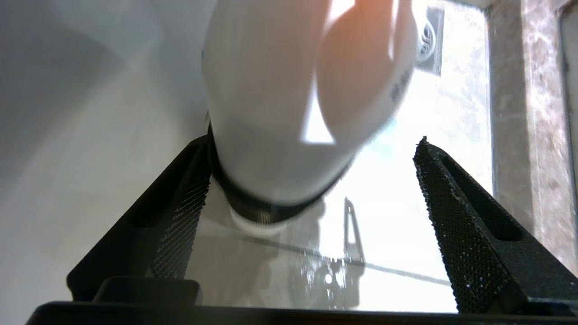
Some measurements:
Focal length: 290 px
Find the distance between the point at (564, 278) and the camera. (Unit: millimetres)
67

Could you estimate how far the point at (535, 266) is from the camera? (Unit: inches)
3

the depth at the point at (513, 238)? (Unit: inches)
3

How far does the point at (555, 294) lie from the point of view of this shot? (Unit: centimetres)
6

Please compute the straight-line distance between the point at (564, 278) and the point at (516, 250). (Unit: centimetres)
1

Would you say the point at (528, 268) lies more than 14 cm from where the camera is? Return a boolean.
False

